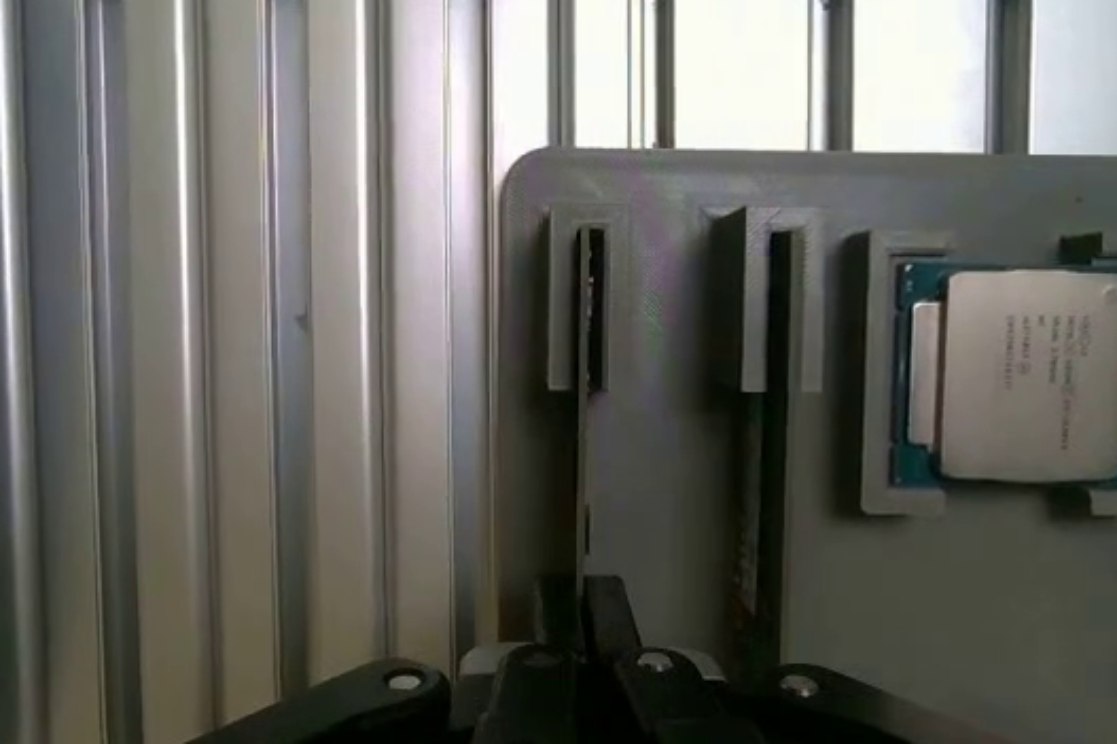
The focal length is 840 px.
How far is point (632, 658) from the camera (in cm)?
11.4
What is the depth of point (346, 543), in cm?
18.7
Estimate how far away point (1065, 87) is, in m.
0.182
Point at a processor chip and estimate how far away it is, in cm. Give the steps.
Location: (1033, 405)
Edge pixels: (1031, 482), (1038, 270)
Size in the image = sqrt((1038 - 1031)^2 + (482 - 270)^2) = 212 px
True size: about 4.2 cm
Depth = focal length * true size / size in the image = 840 * 4.2 / 212 = 16.6 cm
